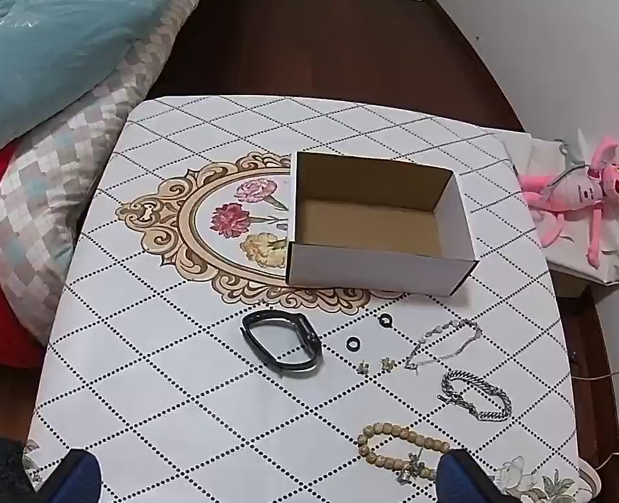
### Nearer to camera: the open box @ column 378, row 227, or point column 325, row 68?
That would be the open box @ column 378, row 227.

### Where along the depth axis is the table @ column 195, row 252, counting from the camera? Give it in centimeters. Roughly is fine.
It's about 42 cm away.

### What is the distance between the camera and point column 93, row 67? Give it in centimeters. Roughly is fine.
That's 52 cm.

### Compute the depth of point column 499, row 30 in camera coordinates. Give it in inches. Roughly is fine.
About 53 in from the camera.

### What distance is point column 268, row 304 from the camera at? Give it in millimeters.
Close to 392 mm.

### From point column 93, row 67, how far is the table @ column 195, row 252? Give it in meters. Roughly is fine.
About 0.37 m.

